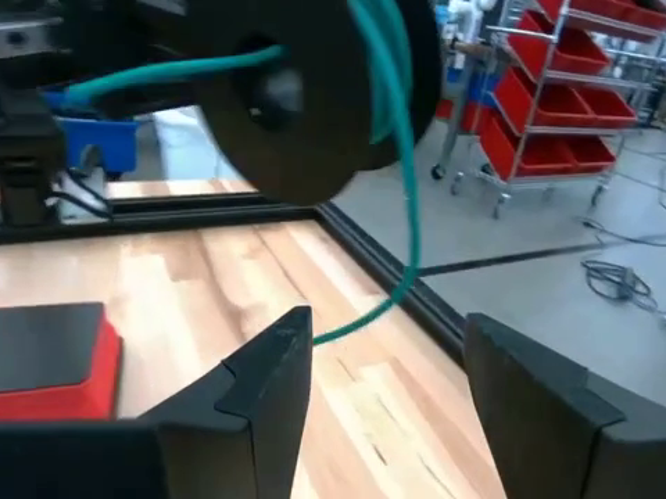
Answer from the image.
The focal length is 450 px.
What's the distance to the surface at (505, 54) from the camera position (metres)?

The camera is 2.882 m from the surface at (505, 54).

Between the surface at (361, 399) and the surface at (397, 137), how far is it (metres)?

Estimated: 0.309 m.

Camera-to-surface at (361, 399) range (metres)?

That's 0.379 m.

